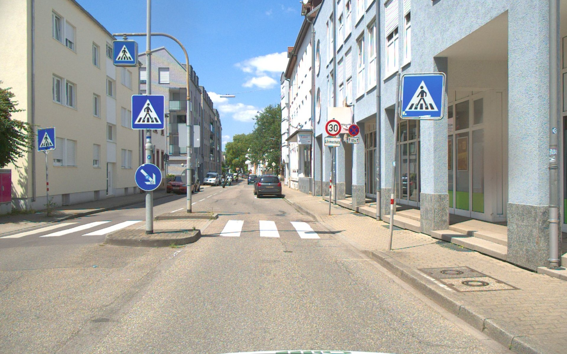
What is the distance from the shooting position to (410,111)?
11037mm

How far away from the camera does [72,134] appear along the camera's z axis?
23.7 metres

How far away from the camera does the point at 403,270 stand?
7385mm

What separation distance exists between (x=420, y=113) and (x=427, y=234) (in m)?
3.46

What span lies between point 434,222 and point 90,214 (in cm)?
1433

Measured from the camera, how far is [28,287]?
641cm

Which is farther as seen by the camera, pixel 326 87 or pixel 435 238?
pixel 326 87

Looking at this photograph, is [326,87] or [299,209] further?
[326,87]

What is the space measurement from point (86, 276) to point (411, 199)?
12.6 metres

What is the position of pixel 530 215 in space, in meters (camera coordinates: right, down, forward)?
(3.67, 0.59, 7.21)

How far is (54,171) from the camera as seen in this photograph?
2163 cm

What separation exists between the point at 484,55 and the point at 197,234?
7.68m

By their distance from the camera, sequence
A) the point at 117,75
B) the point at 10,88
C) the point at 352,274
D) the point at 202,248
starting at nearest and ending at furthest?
1. the point at 352,274
2. the point at 202,248
3. the point at 10,88
4. the point at 117,75

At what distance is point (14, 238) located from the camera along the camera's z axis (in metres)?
11.7

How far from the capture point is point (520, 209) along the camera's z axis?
7.44 m

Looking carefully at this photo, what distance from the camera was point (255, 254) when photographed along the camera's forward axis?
30.1 feet

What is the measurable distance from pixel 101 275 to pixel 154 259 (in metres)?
1.46

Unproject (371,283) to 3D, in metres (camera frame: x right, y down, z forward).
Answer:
(1.19, 1.50, 6.81)

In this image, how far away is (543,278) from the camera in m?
6.46

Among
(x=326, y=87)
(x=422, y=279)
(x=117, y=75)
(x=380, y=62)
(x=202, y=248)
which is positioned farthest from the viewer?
(x=117, y=75)

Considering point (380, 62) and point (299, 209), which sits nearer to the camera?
point (380, 62)

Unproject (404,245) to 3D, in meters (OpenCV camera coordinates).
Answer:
(2.46, 1.44, 10.06)

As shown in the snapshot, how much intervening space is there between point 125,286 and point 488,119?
914 cm
